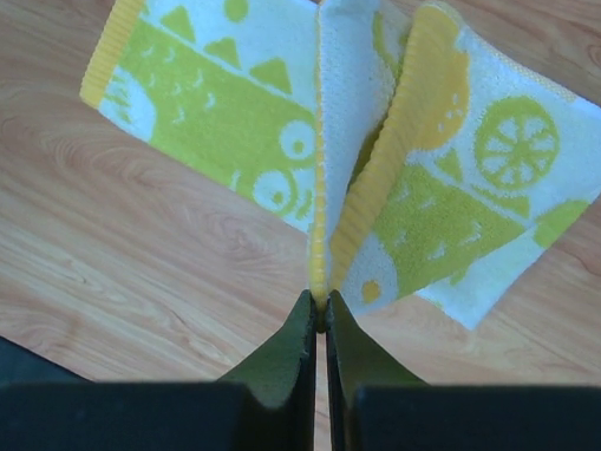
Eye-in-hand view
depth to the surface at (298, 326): 0.109 meters
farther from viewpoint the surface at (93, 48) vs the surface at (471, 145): the surface at (93, 48)
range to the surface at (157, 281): 0.335 meters
